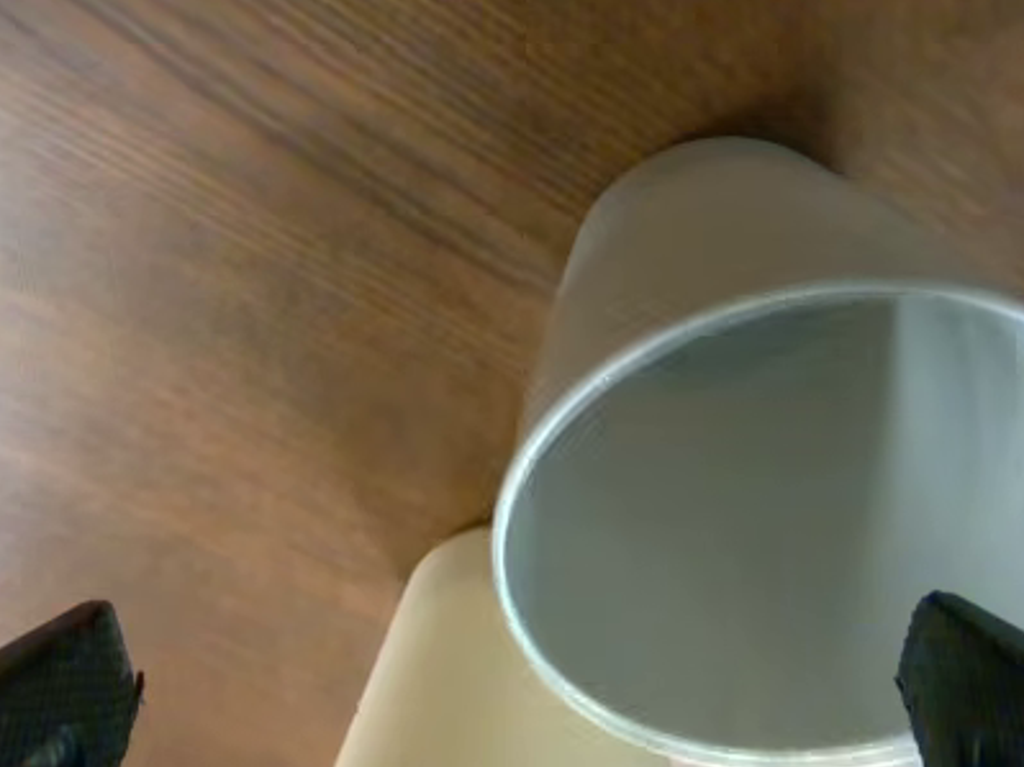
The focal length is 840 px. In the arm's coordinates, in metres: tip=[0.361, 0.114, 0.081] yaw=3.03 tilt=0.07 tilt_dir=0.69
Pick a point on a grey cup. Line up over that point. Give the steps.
Grey cup: pixel (832, 501)
Where the gripper would land: (524, 561)
Error right in the image ≈ 0.051 m
Error up in the image ≈ -0.018 m, after correcting for the viewing angle (in raw pixels, the point is above the landing spot)
Image right, in the arm's axes = (cos(yaw), sin(yaw)) = (cos(3.03), sin(3.03)) = (-0.994, 0.111)
Image up, in the arm's axes = (-sin(yaw), cos(yaw)) = (-0.111, -0.994)
Move = error right × image right + error up × image up = 0.051 × (-0.994, 0.111) + (-0.018) × (-0.111, -0.994) = (-0.049, 0.024) m
Target = tip + move = (0.361, 0.114) + (-0.049, 0.024) = (0.312, 0.138) m
Length of the move = √((-0.049)² + 0.024²) = 0.055 m
Lined up already (within 0.02 m)? 0.055 ≥ 0.02, so no
